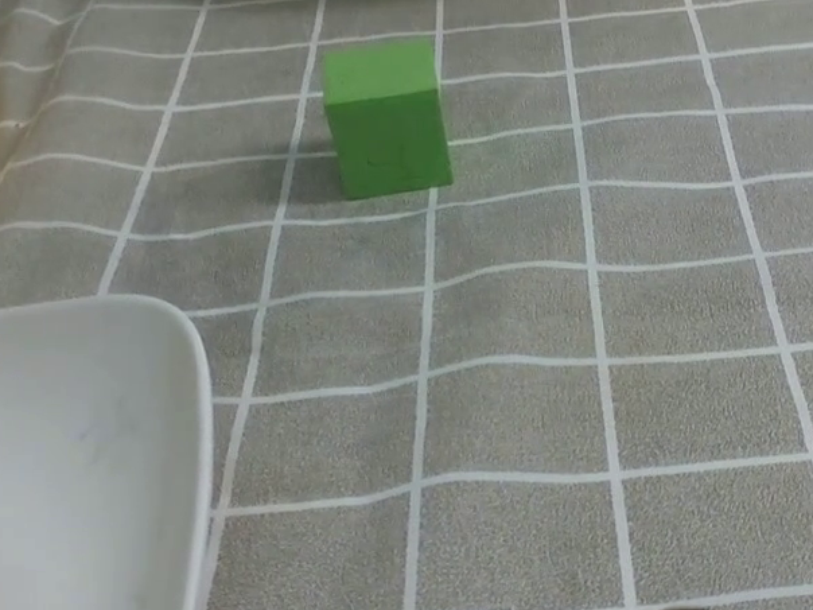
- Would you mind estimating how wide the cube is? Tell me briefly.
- Approximately 3.5 centimetres.
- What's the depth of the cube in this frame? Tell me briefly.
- Looks like 38.3 centimetres.
